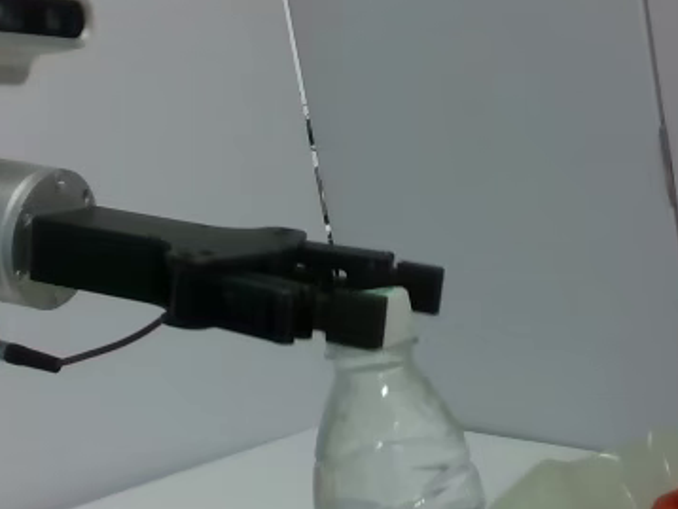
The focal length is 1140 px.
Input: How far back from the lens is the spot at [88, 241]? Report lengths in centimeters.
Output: approx. 41.8 cm
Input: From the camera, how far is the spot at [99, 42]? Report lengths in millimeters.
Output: approx. 915 mm
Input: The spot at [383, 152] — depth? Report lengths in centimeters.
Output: approx. 91.9 cm
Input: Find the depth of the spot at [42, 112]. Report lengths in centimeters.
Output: approx. 89.4 cm
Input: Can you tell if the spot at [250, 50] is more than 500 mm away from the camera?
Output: yes
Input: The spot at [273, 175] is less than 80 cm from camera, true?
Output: no
